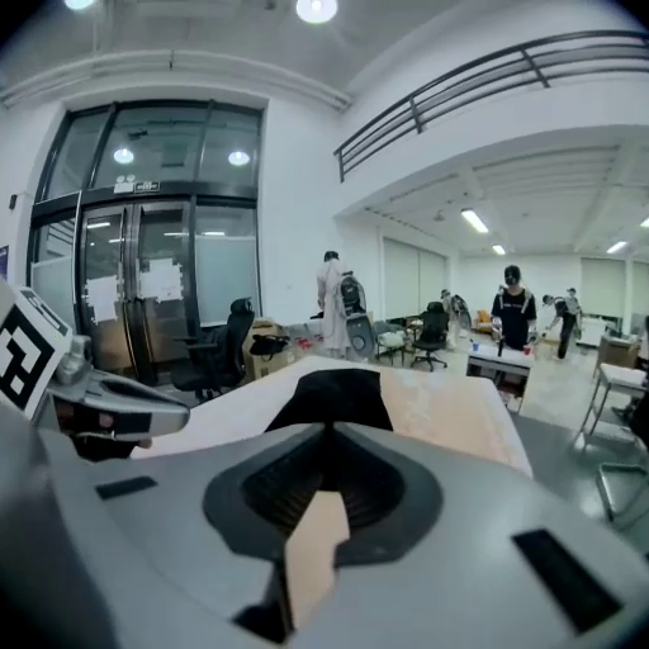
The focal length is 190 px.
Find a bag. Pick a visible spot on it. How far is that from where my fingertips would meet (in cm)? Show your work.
Where the fingertips would meet: pixel (319, 419), depth ≈ 10.7 cm
Bag: pixel (266, 345), depth ≈ 187.4 cm
Ahead = object depth - fingertip depth = 187.4 - 10.7 = 176.7 cm
Right of the fingertips ≈ -64.5 cm
Down from the fingertips ≈ 11.0 cm
Distance = √(ahead² + right² + down²) = √(176.7² + (-64.5)² + 11.0²) = 188.4 cm
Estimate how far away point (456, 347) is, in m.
4.052
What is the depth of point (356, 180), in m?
2.274
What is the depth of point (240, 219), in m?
2.404
